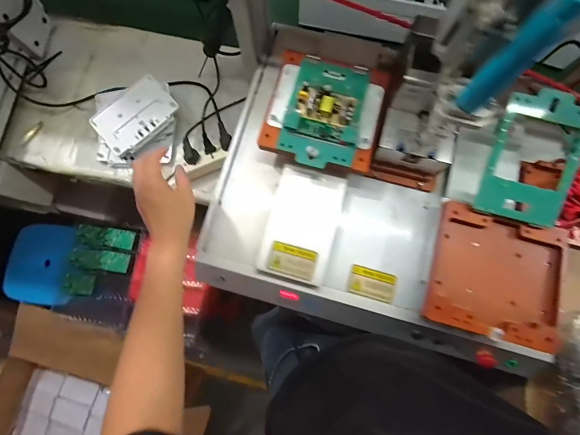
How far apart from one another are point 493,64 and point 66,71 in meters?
0.96

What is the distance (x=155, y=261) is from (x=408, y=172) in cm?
45.3

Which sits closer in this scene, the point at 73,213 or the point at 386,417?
the point at 386,417

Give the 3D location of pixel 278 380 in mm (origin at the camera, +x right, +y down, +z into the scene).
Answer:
(-21, 307, 544)

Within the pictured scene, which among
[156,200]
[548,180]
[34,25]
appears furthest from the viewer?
[34,25]

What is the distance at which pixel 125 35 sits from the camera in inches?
30.91

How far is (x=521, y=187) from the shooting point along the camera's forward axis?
0.45m

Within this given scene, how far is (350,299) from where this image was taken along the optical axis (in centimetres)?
51.6

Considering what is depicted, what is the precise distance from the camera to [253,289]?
0.55m

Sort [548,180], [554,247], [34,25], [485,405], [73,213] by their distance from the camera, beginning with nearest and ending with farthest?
[485,405] < [554,247] < [548,180] < [34,25] < [73,213]

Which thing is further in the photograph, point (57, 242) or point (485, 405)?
point (57, 242)

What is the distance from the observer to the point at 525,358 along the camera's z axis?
492 mm

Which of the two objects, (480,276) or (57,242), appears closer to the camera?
(480,276)

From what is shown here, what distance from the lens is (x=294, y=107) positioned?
1.693ft

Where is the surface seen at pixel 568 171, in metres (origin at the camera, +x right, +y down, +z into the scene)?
(0.435, -0.072, 0.452)

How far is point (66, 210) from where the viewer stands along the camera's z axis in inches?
40.27

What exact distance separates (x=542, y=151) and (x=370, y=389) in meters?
0.56

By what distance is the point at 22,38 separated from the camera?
0.71 meters

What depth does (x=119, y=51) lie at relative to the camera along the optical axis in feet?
2.59

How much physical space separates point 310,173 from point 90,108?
637 mm

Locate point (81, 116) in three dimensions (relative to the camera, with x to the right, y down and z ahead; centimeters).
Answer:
(-54.5, -26.3, 75.5)

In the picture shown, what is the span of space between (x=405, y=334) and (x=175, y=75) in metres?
0.84

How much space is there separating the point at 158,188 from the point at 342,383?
1.152ft
